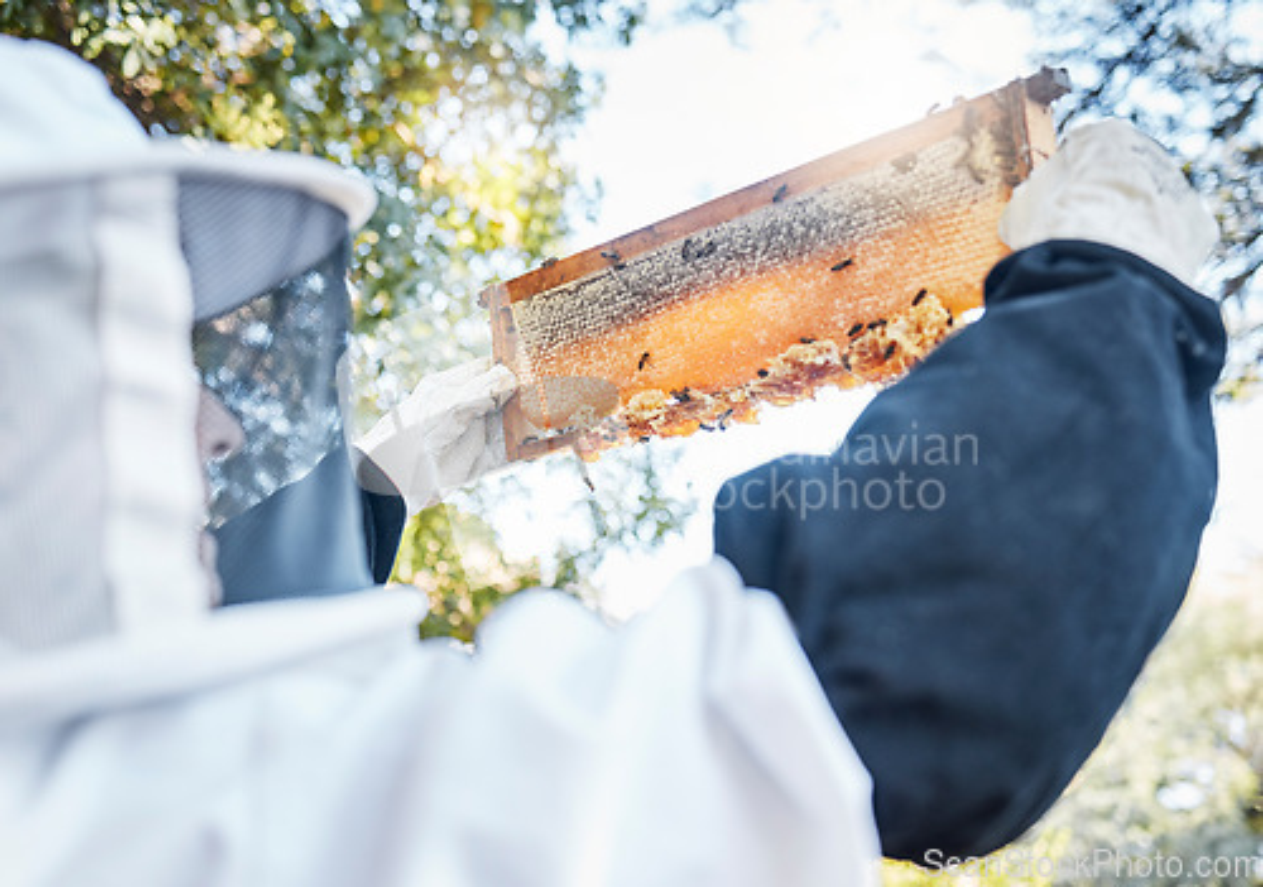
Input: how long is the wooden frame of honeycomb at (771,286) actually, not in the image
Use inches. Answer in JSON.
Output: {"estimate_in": 18.2}
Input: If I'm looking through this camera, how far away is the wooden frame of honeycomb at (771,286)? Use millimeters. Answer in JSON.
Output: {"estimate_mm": 889}
